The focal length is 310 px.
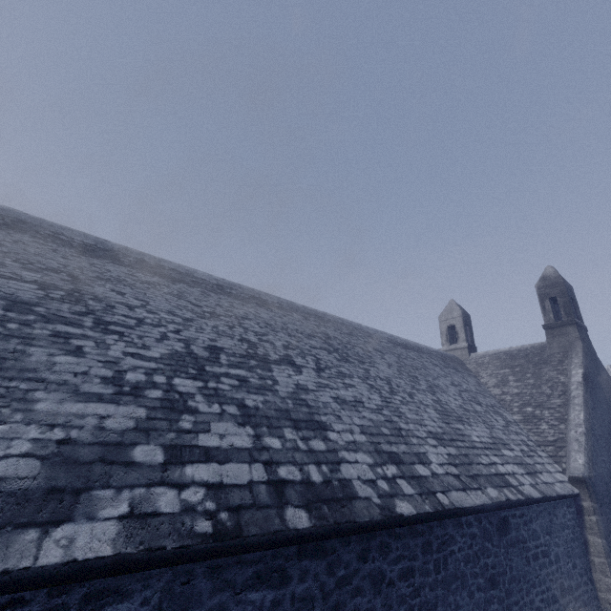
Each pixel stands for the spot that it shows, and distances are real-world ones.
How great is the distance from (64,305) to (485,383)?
57.3 feet

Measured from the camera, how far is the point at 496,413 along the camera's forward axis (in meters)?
12.0

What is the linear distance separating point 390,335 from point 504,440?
7.31 m

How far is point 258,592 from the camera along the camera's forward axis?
11.0 ft

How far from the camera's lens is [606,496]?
9.51 metres

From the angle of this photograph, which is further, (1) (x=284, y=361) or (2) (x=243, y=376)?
(1) (x=284, y=361)

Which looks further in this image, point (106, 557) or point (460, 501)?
point (460, 501)

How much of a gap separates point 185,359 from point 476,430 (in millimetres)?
8813

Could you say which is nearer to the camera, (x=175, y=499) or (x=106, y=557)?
(x=106, y=557)

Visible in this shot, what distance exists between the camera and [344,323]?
14.3 metres

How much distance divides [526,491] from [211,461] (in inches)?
300

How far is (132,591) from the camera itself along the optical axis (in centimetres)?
275

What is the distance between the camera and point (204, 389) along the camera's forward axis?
204 inches

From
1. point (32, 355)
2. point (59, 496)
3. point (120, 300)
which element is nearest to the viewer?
point (59, 496)

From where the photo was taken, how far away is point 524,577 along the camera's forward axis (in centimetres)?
635

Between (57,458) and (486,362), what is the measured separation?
19320 millimetres

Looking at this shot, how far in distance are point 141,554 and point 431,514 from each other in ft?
14.4

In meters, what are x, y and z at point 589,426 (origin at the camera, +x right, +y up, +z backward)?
(9.78, -4.16, -10.52)

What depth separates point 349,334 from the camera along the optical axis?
13.0 m

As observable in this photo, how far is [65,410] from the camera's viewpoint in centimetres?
366

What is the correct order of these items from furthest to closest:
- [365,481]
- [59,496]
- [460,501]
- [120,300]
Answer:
[120,300]
[460,501]
[365,481]
[59,496]

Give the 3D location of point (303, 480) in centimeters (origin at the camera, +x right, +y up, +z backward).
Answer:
(-3, -250, -436)

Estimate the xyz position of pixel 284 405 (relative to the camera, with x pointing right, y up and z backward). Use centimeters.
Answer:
(-41, -189, -579)
